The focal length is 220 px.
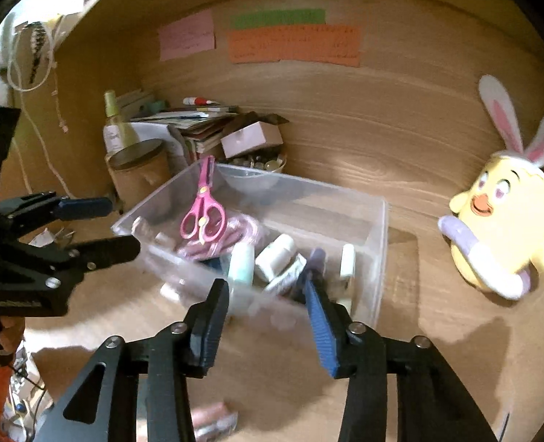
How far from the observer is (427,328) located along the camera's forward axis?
176mm

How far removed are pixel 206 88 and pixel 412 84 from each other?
0.347m

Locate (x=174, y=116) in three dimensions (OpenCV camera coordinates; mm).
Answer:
(-150, -165, 299)

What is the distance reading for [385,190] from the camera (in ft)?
1.093

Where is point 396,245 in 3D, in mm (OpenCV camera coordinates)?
(170, 32, 272)

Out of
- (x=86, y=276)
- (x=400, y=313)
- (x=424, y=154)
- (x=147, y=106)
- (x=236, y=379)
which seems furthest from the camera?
(x=147, y=106)

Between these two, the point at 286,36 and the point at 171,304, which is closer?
the point at 171,304

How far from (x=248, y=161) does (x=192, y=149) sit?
9.0cm

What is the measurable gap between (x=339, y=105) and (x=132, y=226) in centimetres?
31.3

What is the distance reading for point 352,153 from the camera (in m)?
0.326

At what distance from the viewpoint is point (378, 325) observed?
0.619 ft

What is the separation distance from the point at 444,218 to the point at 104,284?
456mm

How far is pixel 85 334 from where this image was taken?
0.551ft

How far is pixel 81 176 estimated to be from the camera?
0.336 meters

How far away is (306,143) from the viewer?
349 millimetres

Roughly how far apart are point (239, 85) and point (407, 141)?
0.931 ft

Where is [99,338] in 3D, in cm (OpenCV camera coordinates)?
(-19.3, 12.9, 16.8)

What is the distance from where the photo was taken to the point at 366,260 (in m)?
0.251

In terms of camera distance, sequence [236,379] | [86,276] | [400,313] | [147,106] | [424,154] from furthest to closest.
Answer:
[147,106] → [424,154] → [86,276] → [400,313] → [236,379]

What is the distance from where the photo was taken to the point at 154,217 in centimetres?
24.8

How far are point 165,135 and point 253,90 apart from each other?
161 millimetres

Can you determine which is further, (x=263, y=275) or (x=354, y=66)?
(x=354, y=66)

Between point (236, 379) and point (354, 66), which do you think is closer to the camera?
point (236, 379)
